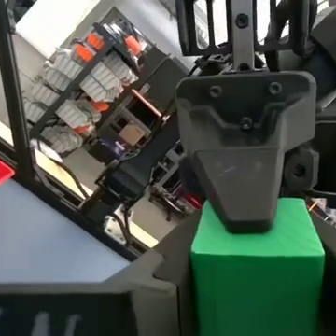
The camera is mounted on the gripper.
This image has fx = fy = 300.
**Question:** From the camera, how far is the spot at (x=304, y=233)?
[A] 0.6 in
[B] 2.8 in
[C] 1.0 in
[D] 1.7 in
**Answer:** [B] 2.8 in

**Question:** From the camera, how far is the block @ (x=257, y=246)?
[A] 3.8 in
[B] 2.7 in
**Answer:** [B] 2.7 in

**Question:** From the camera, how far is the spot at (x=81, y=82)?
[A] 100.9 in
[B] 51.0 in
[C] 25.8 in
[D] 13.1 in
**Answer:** [A] 100.9 in

